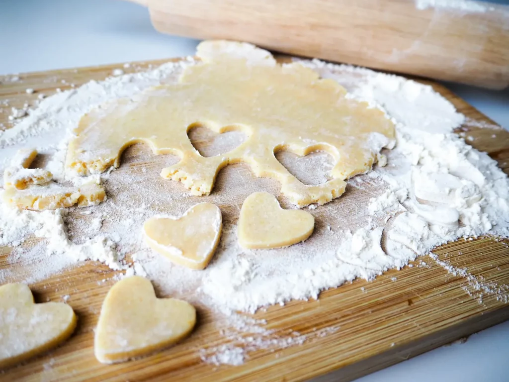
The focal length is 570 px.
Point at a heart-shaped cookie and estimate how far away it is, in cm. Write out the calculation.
Pixel: (139, 322)
Edge pixels: (96, 335), (191, 305)
Apparent size = √((191 − 96)² + (335 − 305)²) = 100 px
Real size ≈ 5.3 cm
Distance from the camera = focal length × real size / apparent size = 570 × 5.3 / 100 = 30.2 cm
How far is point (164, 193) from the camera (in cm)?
37.7
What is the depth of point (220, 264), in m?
0.335
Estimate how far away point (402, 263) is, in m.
0.346
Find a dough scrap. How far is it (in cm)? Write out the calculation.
Pixel: (244, 109)
Edge pixels: (81, 122), (391, 125)
Apparent size = √((391 − 81)² + (125 − 122)²) = 310 px
Real size ≈ 23.5 cm
Distance from the camera = focal length × real size / apparent size = 570 × 23.5 / 310 = 43.2 cm
